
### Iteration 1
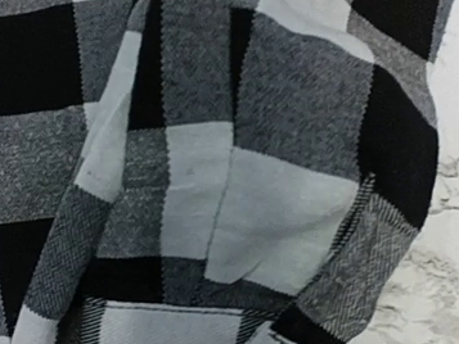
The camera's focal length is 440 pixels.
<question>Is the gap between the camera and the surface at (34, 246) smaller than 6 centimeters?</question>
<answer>No.</answer>
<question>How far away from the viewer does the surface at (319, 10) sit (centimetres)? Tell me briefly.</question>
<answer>Looks like 14 centimeters.</answer>

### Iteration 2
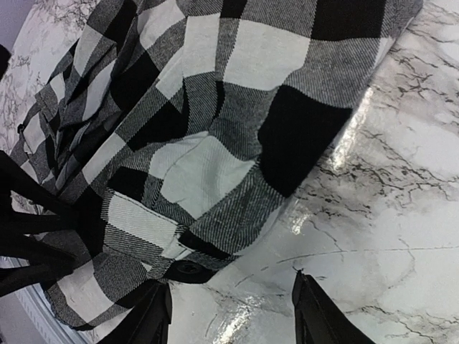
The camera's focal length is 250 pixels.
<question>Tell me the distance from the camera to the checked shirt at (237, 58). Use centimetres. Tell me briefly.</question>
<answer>About 12 centimeters.</answer>
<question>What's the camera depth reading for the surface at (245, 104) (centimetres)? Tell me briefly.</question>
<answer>Estimated at 12 centimeters.</answer>
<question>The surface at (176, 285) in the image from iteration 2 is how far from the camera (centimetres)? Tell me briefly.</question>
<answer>15 centimeters or so.</answer>

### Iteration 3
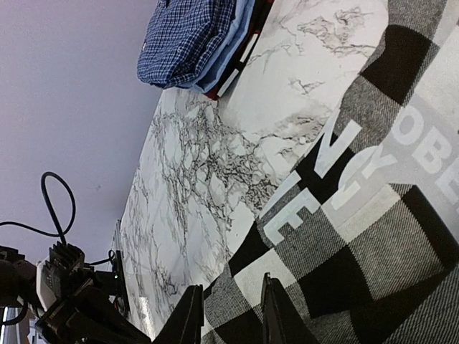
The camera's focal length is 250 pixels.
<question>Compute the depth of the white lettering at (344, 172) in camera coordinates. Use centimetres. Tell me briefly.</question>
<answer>Looks like 11 centimeters.</answer>
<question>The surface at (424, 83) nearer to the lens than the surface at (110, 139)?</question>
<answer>Yes.</answer>

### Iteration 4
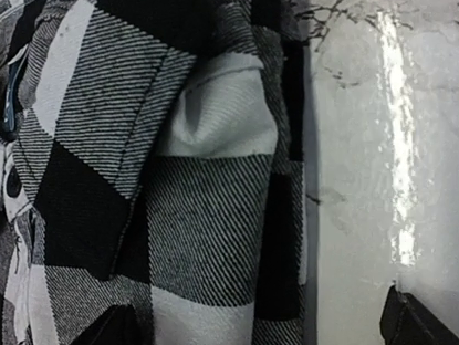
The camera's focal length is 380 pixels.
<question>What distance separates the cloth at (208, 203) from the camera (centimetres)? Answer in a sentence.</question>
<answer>The cloth at (208, 203) sits about 9 centimeters away.</answer>
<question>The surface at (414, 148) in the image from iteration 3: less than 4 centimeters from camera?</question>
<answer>No.</answer>
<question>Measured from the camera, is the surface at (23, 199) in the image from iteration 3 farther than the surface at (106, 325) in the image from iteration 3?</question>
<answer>Yes.</answer>
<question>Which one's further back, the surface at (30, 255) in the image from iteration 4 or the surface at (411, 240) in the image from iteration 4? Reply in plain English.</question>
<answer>The surface at (30, 255) in the image from iteration 4, I'd say.</answer>
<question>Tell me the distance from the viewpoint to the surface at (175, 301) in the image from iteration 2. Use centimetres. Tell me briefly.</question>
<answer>Approximately 15 centimeters.</answer>
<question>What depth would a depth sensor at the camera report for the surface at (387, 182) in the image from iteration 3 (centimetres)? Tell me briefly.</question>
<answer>9 centimeters.</answer>
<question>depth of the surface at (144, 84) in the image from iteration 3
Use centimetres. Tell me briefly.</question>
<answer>About 57 centimeters from the camera.</answer>
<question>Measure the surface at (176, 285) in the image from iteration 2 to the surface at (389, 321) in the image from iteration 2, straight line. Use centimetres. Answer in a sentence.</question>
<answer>The distance is about 14 centimeters.</answer>
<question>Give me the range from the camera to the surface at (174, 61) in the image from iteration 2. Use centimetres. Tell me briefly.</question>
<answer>Looks like 14 centimeters.</answer>
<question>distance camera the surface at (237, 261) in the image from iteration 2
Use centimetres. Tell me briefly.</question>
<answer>14 centimeters or so.</answer>
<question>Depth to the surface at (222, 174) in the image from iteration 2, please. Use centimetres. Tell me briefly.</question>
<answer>Looks like 11 centimeters.</answer>
